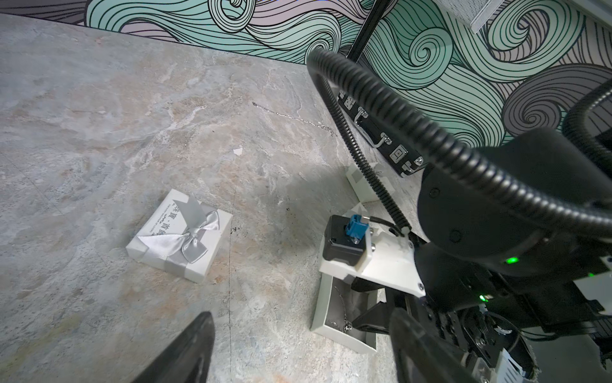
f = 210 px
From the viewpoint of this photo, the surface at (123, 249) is 0.224m away.
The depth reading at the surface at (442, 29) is 0.614m.
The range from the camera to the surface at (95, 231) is 0.222m.
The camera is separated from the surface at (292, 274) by 0.285m.
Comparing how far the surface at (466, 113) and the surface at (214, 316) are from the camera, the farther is the surface at (466, 113).
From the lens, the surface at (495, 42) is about 0.542m away.
